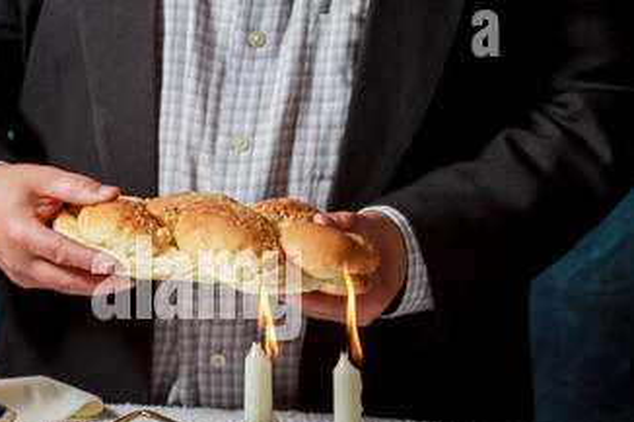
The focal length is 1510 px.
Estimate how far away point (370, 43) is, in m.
1.523
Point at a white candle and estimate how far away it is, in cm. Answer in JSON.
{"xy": [347, 401], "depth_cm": 120.6}
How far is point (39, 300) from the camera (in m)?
1.687
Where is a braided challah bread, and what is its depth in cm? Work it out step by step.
Pixel: (224, 244)
Endpoints: (53, 224), (376, 263)
Size in pixels = √((376 − 53)² + (263 − 224)²) = 325 px
Actual size ≈ 27.5 cm
Distance = focal length × actual size ÷ size in pixels = 1510 × 27.5 ÷ 325 = 127.8 cm
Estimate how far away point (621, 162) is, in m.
1.551
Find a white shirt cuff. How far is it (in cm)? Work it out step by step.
Pixel: (415, 269)
Endpoints: (393, 209), (419, 312)
Size in pixels = √((419 − 393)² + (312 − 209)²) = 106 px
Actual size ≈ 10.0 cm
Distance = focal length × actual size ÷ size in pixels = 1510 × 10.0 ÷ 106 = 142.5 cm
